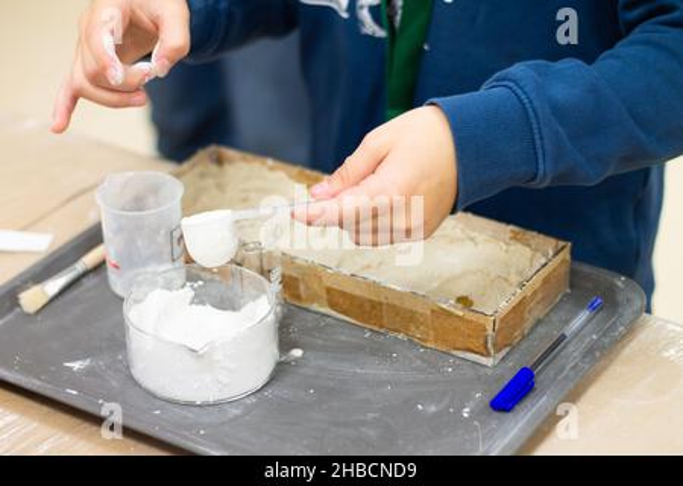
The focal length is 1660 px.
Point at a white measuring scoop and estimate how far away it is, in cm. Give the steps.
Pixel: (222, 231)
Edge pixels: (185, 246), (313, 201)
Size in pixels = √((313 − 185)² + (246 − 201)²) = 136 px
Actual size ≈ 9.3 cm
Distance from the camera = focal length × actual size / size in pixels = 1660 × 9.3 / 136 = 113.5 cm
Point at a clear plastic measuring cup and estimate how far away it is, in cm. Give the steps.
Pixel: (140, 225)
Edge pixels: (126, 295), (146, 172)
Size in pixels = √((146 − 126)² + (295 − 172)²) = 125 px
Actual size ≈ 9.2 cm
Distance from the camera = focal length × actual size / size in pixels = 1660 × 9.2 / 125 = 122.2 cm
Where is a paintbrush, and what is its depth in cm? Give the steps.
Pixel: (59, 281)
Edge pixels: (22, 307), (103, 251)
Size in pixels = √((103 − 22)² + (307 − 251)²) = 98 px
Actual size ≈ 7.3 cm
Distance from the camera = focal length × actual size / size in pixels = 1660 × 7.3 / 98 = 123.7 cm
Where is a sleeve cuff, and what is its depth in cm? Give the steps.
Pixel: (491, 142)
Edge pixels: (484, 88), (495, 193)
Size in pixels = √((495 − 484)² + (193 − 88)²) = 106 px
Actual size ≈ 6.9 cm
Distance from the camera = focal length × actual size / size in pixels = 1660 × 6.9 / 106 = 108.1 cm
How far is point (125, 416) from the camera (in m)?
1.085
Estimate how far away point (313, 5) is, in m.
1.367
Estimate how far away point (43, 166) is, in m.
1.440
